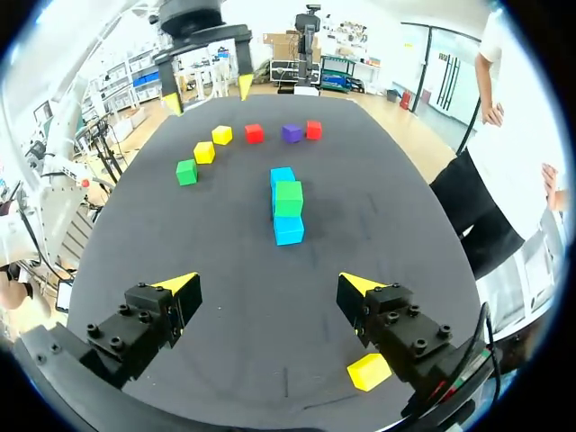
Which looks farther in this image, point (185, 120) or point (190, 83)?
point (190, 83)

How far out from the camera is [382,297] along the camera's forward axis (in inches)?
2.47

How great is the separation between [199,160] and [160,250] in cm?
18.4

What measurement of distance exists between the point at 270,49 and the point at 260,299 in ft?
13.86

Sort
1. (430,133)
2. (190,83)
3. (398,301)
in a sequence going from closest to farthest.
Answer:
1. (398,301)
2. (430,133)
3. (190,83)

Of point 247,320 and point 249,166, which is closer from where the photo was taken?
point 247,320

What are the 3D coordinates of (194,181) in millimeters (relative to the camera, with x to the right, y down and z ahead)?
(-137, -49, 297)

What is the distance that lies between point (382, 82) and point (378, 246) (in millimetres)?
4761

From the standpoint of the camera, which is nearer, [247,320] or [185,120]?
[247,320]

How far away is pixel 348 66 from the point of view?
9.813 ft

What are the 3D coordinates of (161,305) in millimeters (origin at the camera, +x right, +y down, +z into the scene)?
(-46, 38, 59)

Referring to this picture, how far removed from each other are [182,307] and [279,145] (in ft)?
1.15

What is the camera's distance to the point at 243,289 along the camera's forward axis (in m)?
0.19

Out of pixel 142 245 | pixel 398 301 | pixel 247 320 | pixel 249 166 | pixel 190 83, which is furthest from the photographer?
pixel 190 83

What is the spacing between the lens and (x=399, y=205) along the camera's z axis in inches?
10.73

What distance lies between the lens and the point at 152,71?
105.83 inches

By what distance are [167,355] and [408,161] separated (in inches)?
21.79

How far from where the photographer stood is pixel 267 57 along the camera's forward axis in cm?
292.7

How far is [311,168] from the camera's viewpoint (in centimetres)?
32.5

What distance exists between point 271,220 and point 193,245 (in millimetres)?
108

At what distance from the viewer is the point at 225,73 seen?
2547mm

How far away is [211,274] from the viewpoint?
0.20 m

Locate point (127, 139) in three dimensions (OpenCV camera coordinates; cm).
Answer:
(-225.4, -107.8, 206.7)
